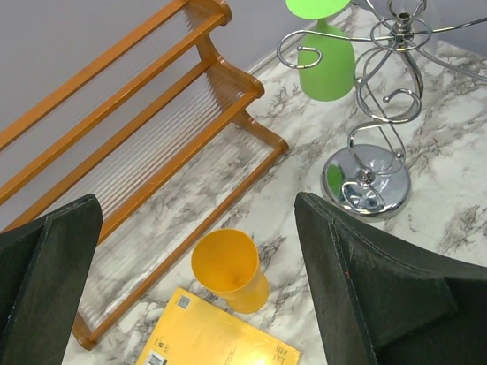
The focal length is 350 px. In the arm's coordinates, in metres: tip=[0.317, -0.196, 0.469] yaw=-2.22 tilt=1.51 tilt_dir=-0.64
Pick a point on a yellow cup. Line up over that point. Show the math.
Yellow cup: at (225, 263)
Spot straight below the gripper: (278, 346)
Gap right in the picture ≈ -0.058 m
Gap up in the picture ≈ 0.098 m
Picture right, in the arm's axes = (cos(yaw), sin(yaw)) = (cos(-2.22), sin(-2.22)) = (-0.605, -0.797)
Picture up, in the arm's axes = (-sin(yaw), cos(yaw)) = (0.797, -0.605)
Move = gap right * picture right + gap up * picture up = -0.058 * (-0.605, -0.797) + 0.098 * (0.797, -0.605) = (0.113, -0.013) m
New position = tip + move = (0.317, -0.196) + (0.113, -0.013) = (0.430, -0.209) m
Length of the move = sqrt(0.113^2 + (-0.013)^2) = 0.114 m
Lined up to begin with (within 0.02 m)? 0.114 >= 0.02, so no
